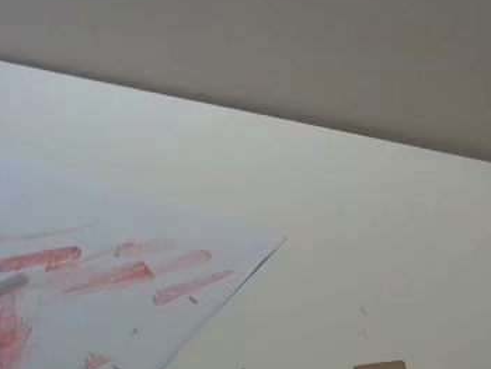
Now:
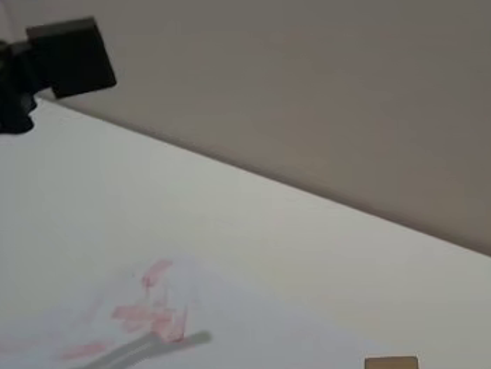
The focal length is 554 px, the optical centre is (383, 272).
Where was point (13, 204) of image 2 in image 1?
out of view
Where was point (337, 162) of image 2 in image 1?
[128, 44]
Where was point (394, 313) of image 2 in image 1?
[183, 170]
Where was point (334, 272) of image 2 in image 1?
[126, 145]
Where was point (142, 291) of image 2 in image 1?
out of view
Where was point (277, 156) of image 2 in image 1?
[69, 48]
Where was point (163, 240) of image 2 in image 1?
out of view
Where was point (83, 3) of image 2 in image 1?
out of view
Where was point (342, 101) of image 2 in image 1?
out of view
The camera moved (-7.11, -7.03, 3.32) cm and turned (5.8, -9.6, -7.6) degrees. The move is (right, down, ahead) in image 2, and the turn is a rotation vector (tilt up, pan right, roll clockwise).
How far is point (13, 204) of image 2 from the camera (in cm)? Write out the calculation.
In image 1: out of view, so can't triangulate
Depth ≈ 48.1 cm
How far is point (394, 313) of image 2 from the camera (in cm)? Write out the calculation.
In image 1: (183, 170)
Lens distortion: small
With the camera's turn undone = (183, 170) rotated by (-5.8, 9.6, 7.6) degrees = (295, 212)
Parallax in y = 212 − 313 = -101 px
Pixels from centre = 212 − 272 = -60 px
Depth = (focal length × move down − pixels from centre × move ahead) / parallax = (554 × (-7.03) − (-60) × 3.32) / (-101) = (-3894.62 − (-199.2)) / (-101) = -3695.42 / (-101) = 36.6 cm
